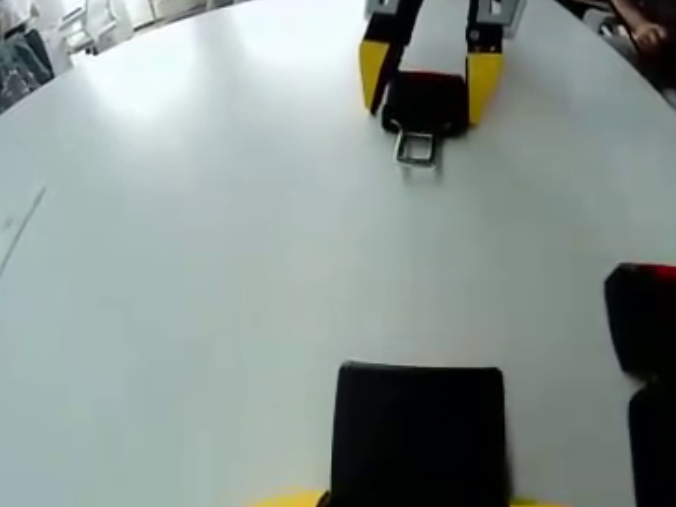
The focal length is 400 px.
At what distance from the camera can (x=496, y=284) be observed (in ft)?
0.526

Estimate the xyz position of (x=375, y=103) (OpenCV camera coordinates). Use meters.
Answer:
(0.021, -0.098, 0.244)

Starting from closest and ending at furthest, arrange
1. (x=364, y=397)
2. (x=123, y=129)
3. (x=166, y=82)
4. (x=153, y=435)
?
1. (x=364, y=397)
2. (x=153, y=435)
3. (x=123, y=129)
4. (x=166, y=82)

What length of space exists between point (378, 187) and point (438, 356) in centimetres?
9.9

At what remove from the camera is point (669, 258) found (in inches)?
6.05

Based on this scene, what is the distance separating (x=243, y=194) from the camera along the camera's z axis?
220mm

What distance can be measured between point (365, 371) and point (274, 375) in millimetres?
50

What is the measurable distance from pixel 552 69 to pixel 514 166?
0.162 m

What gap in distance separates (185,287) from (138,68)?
1.327 feet

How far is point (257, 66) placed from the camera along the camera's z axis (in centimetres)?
33.7

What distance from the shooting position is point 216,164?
0.244 meters

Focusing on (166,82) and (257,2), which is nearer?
(166,82)

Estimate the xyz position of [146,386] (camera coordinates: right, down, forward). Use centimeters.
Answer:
(-8.9, 5.5, 15.6)

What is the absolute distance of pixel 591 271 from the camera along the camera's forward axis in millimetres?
157

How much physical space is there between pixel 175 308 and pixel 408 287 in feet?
0.363

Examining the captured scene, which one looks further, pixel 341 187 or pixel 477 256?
pixel 341 187

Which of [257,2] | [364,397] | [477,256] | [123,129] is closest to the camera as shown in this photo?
[364,397]

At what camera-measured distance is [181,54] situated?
41.6 cm

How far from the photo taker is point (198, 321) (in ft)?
0.565

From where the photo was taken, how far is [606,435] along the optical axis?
0.112m

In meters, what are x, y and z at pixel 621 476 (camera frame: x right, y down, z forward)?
(0.102, 0.080, 0.100)

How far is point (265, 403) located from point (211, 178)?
0.149m
